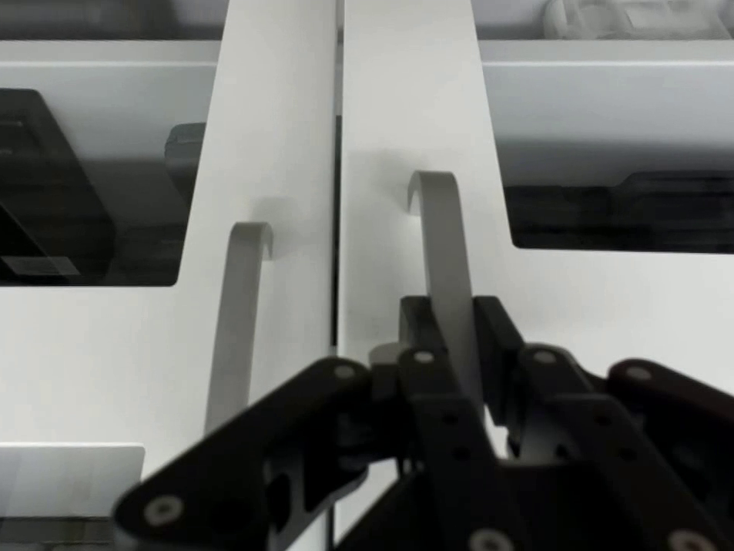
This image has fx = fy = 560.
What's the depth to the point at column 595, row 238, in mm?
464mm
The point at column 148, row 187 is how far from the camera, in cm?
48.1cm
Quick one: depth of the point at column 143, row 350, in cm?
21.5cm
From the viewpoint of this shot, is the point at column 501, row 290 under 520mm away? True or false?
true
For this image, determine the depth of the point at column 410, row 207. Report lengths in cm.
23.5cm
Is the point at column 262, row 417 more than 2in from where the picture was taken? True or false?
true
